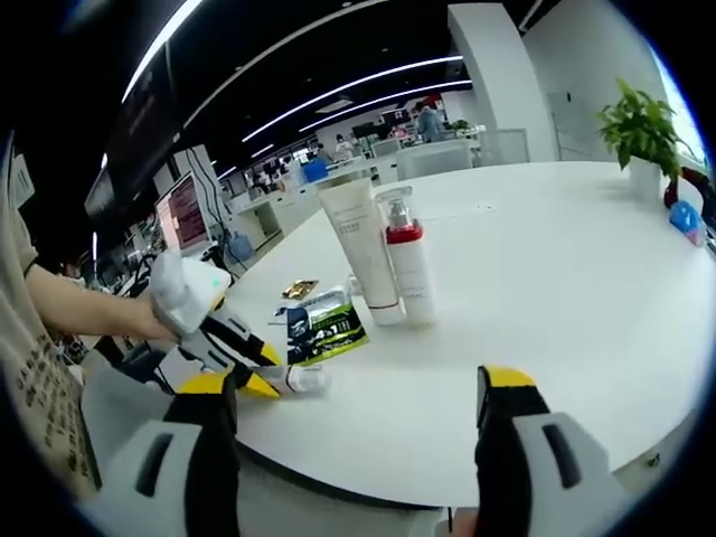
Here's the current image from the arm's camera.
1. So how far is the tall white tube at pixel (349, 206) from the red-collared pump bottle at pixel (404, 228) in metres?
~0.06 metres
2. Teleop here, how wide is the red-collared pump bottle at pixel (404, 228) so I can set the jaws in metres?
~0.04 metres
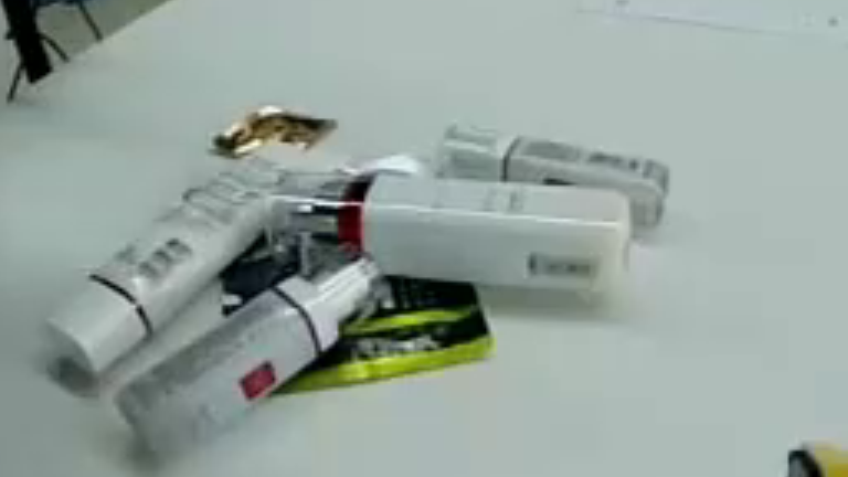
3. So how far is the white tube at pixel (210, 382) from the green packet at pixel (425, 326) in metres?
~0.10 metres
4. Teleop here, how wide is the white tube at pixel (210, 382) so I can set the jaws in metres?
~0.03 metres
